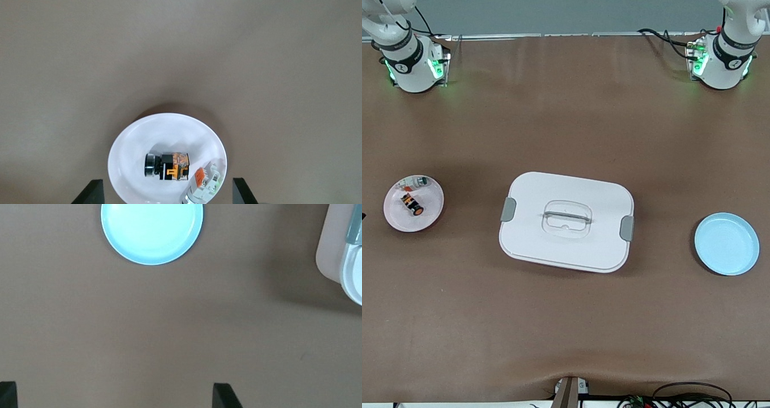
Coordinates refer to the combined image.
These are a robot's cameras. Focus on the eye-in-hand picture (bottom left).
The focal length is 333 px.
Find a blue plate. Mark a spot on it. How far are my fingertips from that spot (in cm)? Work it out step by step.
Where the fingertips would meet: pixel (114, 401), depth ≈ 16.4 cm
Blue plate: pixel (152, 212), depth ≈ 61.5 cm
Ahead = object depth − fingertip depth = 61.5 − 16.4 = 45.1 cm
Right of the fingertips ≈ 4.1 cm
Down from the fingertips ≈ -17.9 cm
Straight-line distance = √(ahead² + right² + down²) = √(45.1² + 4.1² + (-17.9)²) = 48.7 cm
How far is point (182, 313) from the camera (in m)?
0.653
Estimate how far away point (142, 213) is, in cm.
61.5
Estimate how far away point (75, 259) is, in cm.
64.2
